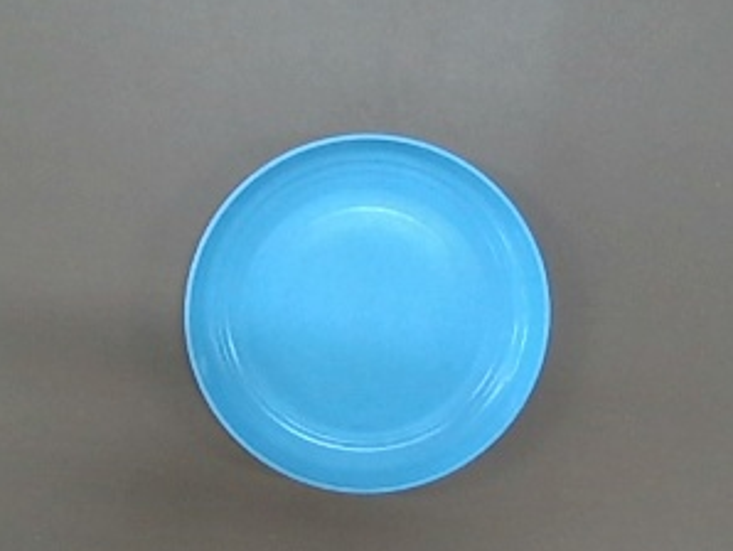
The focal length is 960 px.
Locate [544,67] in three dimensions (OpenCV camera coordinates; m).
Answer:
(0.096, -0.112, 0.525)

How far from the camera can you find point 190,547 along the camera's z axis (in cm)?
55.2

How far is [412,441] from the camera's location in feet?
1.765

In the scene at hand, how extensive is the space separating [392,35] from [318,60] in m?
0.042

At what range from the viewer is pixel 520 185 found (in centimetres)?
53.4

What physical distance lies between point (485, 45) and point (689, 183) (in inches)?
5.39

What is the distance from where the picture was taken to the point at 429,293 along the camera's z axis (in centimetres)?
53.3

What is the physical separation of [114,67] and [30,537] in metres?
0.276

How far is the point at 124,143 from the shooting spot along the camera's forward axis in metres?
0.517

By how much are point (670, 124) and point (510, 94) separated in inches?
3.53

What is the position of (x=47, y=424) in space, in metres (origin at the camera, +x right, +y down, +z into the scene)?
(-0.184, 0.086, 0.537)

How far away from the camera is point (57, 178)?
518mm

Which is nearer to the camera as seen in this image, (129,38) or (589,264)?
(129,38)

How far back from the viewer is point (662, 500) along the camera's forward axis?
0.564 meters

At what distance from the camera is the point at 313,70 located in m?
0.518

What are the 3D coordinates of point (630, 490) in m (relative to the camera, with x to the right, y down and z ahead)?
(0.154, 0.127, 0.562)

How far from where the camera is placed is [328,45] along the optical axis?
51.7 centimetres

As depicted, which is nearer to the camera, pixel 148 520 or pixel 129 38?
pixel 129 38

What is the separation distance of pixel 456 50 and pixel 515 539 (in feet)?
0.929

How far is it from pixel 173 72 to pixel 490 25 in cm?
17.2
